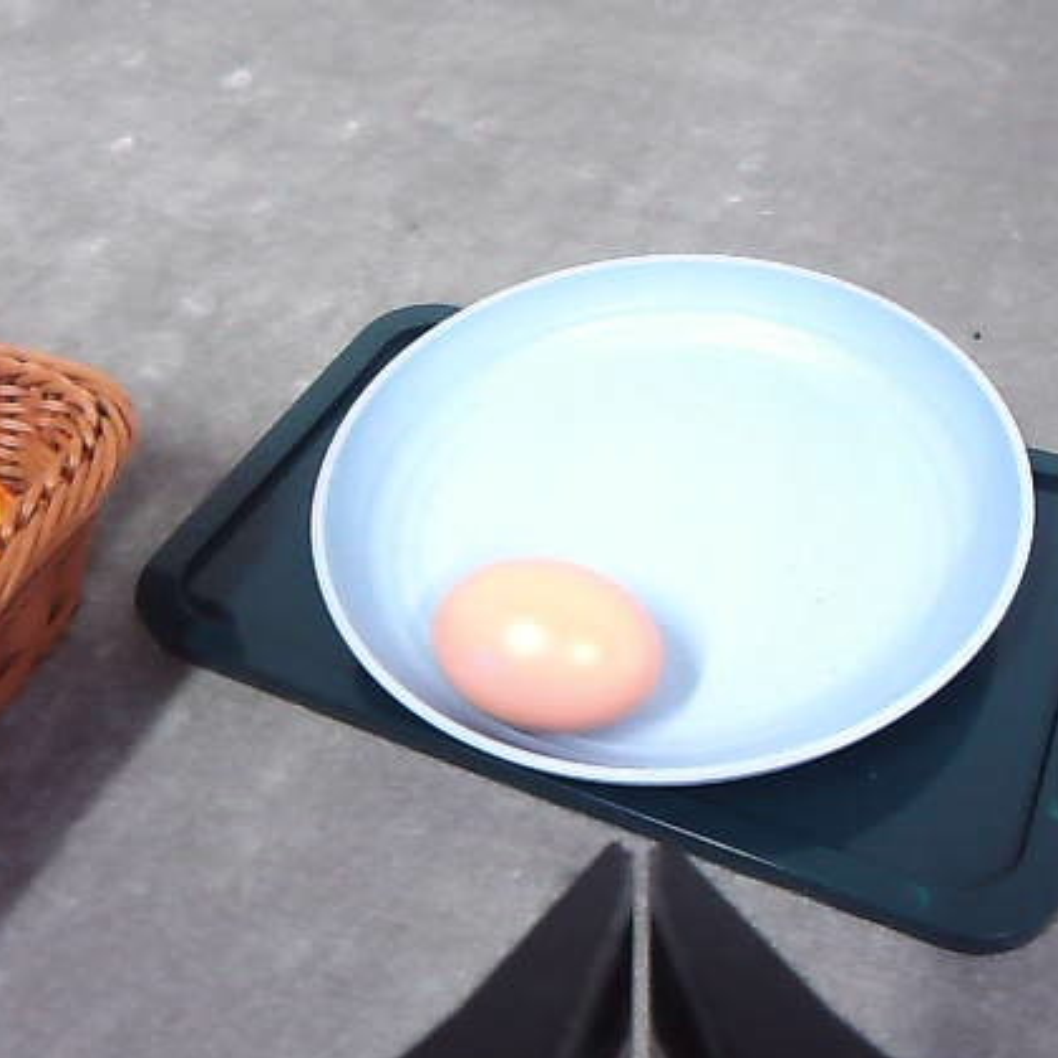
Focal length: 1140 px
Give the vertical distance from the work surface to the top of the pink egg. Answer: around 45 millimeters
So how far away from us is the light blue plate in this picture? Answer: around 340 millimeters
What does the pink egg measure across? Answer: around 56 millimeters
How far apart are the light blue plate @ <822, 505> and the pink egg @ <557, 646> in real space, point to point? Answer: around 109 millimeters
